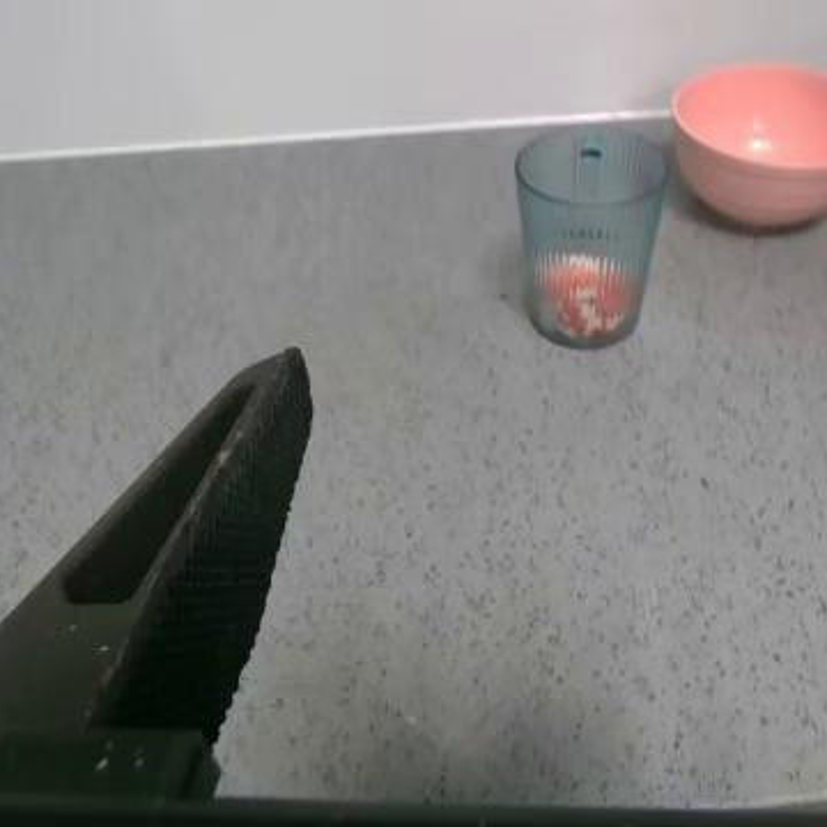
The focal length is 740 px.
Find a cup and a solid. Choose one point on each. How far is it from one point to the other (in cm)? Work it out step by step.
Cup: pixel (589, 235), depth ≈ 40.3 cm
Solid: pixel (580, 292), depth ≈ 43.3 cm
Gap in the image plane ≈ 2.7 cm
Depth gap = 43.3 - 40.3 = 3.0 cm
Total distance = sqrt(gap in the image plane^2 + depth gap^2) = sqrt(2.7^2 + 3.0^2) = 4.0 cm
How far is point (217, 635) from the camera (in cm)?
8.5
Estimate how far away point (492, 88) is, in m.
0.640
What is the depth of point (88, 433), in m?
0.431
